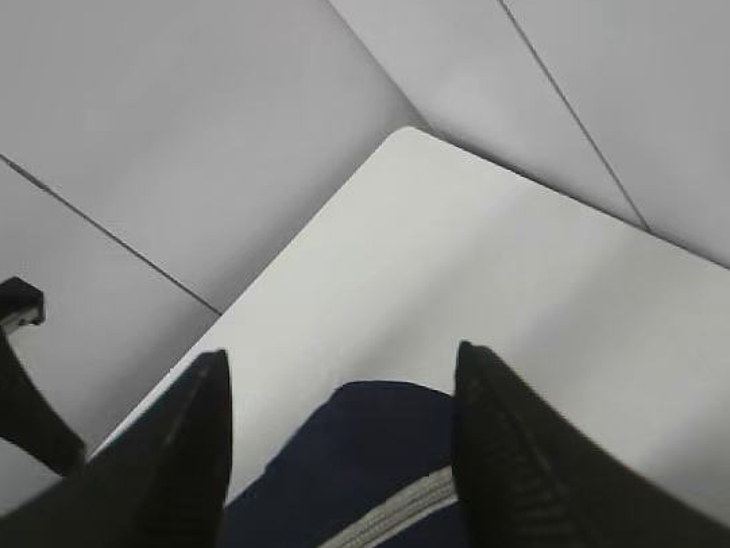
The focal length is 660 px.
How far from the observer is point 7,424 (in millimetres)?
264

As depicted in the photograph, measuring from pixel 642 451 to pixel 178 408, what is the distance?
364 mm

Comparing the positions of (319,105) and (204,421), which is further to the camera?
(319,105)

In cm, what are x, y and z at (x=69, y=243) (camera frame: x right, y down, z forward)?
(-36.7, -3.8, 81.6)

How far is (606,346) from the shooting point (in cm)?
45.4

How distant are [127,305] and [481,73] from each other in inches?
22.96

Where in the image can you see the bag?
(356, 471)

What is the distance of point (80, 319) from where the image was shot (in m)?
0.868

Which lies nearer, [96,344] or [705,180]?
[705,180]

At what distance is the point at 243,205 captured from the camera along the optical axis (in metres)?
0.871

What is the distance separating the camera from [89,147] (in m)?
0.769

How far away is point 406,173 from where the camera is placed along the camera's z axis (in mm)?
778

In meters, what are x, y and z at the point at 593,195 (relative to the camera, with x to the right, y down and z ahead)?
(0.182, -0.063, 0.535)

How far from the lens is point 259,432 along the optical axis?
25.65 inches

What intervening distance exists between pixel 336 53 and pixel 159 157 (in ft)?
0.826

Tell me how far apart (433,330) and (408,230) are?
15.6 centimetres

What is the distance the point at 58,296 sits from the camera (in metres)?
0.843

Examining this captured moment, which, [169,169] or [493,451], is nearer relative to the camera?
[493,451]
